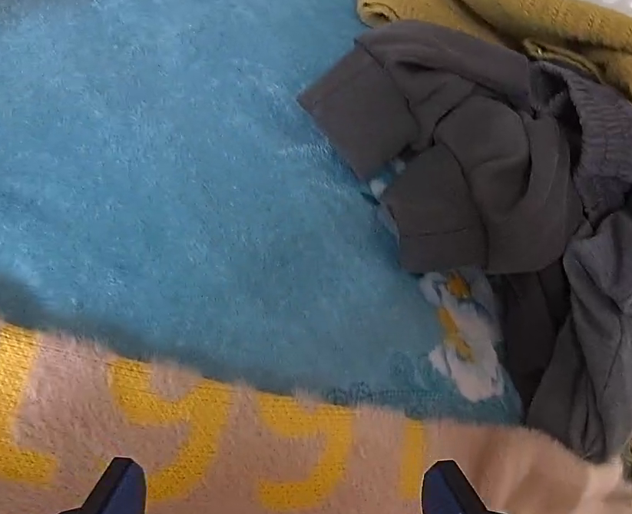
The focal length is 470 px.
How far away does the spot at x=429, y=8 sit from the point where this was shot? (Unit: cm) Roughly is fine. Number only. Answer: 38
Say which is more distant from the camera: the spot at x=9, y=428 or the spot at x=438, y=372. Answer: spot at x=438, y=372
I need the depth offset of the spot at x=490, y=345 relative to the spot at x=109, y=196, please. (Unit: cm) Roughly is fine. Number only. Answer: 12
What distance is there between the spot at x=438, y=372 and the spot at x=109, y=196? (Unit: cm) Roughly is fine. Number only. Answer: 22
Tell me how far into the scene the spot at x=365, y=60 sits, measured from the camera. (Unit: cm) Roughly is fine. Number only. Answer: 26
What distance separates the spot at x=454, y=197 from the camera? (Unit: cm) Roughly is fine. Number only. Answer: 27
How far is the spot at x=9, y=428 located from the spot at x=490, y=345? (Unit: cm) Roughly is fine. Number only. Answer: 30
